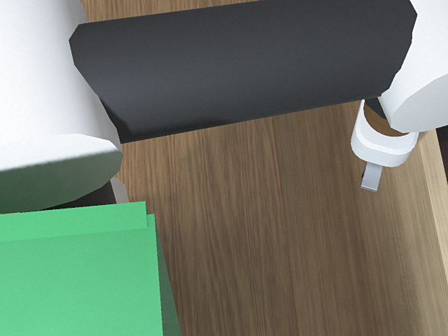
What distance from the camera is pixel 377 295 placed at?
86.3 cm

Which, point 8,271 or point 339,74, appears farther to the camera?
point 339,74

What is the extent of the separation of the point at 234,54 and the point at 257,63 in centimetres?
1.5

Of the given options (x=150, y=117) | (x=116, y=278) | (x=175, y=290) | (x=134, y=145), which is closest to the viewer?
(x=116, y=278)

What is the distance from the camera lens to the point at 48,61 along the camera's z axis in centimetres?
35.0

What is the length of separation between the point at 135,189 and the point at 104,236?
517 mm

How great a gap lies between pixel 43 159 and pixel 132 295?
0.103 metres

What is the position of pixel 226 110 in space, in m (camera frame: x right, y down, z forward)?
(0.001, -0.034, 0.400)

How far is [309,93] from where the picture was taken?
0.414 metres

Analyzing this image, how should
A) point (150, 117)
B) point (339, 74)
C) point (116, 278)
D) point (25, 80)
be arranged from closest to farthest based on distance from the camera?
point (116, 278), point (25, 80), point (150, 117), point (339, 74)

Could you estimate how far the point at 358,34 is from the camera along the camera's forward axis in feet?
1.342

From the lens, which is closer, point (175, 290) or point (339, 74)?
point (339, 74)

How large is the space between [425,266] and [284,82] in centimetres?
35.5

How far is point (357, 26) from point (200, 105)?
0.355 ft

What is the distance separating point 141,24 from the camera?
1.257ft

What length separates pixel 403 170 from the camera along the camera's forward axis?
2.384 feet

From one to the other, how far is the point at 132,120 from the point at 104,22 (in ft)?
0.193

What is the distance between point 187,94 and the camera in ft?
1.255

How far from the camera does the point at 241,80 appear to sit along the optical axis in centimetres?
39.0

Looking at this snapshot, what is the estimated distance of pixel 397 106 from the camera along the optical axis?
0.431m

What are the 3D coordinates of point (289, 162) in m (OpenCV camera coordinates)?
(0.150, -0.014, 1.555)

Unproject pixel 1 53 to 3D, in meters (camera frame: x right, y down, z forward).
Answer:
(-0.113, -0.058, 0.344)
